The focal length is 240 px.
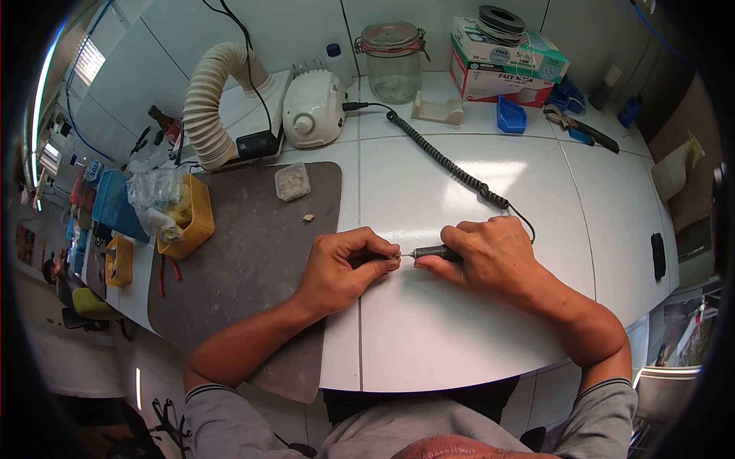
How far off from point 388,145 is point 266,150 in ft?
0.68

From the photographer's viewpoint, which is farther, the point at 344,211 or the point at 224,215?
the point at 224,215

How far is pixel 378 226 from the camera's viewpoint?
338 mm

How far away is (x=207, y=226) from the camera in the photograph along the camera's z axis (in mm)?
357

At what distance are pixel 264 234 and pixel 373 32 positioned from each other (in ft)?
1.30

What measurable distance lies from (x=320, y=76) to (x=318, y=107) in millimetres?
79

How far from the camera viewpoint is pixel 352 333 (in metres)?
0.30

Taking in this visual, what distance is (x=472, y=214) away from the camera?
32.8 cm

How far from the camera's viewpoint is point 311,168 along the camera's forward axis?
38.4 cm

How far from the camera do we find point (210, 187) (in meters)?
0.42

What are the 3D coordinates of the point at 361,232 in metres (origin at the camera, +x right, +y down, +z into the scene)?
(-0.010, 0.011, 0.263)

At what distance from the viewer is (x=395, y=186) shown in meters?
0.35

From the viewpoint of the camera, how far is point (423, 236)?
32.4cm

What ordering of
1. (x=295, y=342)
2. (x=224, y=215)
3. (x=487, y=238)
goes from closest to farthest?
(x=487, y=238) < (x=295, y=342) < (x=224, y=215)

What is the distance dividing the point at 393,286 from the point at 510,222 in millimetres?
174

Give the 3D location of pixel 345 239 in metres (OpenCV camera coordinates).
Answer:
(-0.027, 0.019, 0.257)

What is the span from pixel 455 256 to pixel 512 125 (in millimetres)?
284

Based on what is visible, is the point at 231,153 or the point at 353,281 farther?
the point at 231,153

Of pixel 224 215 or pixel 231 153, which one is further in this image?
pixel 224 215

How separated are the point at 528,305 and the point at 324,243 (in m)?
0.25

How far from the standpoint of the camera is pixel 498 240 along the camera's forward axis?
0.23m

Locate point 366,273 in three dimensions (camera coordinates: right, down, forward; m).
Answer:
(-0.004, 0.060, 0.273)

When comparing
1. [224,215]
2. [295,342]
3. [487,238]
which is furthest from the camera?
[224,215]
